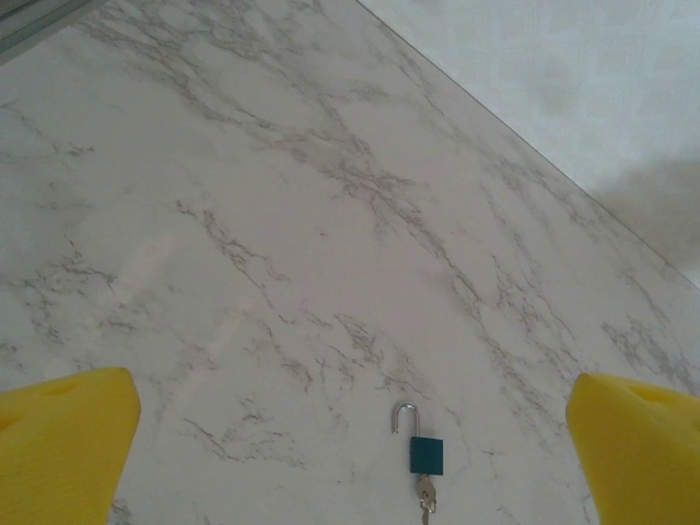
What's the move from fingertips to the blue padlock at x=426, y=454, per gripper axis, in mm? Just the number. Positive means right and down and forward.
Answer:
52, 199, 130
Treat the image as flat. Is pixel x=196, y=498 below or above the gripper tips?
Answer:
below
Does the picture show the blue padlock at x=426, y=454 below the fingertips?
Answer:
yes
